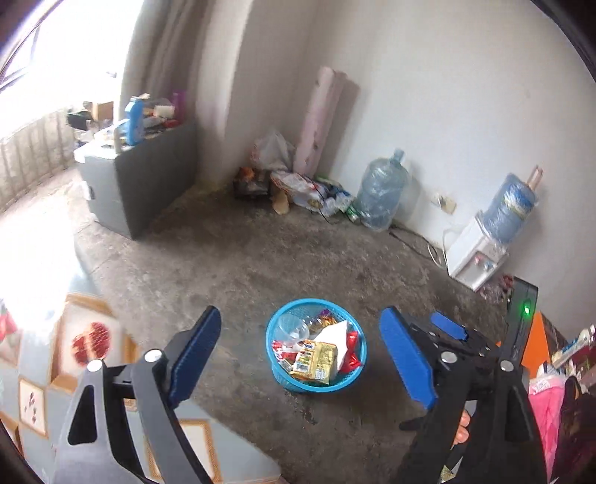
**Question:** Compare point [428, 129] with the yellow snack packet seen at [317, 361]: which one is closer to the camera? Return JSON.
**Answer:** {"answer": "yellow snack packet seen at [317, 361]"}

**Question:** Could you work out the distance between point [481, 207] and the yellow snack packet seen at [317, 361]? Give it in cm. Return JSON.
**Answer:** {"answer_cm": 140.3}

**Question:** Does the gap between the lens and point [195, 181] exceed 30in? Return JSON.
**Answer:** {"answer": true}

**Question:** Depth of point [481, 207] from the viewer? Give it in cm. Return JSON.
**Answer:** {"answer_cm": 110.8}

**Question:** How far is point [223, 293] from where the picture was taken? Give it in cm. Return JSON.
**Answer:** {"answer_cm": 78.6}

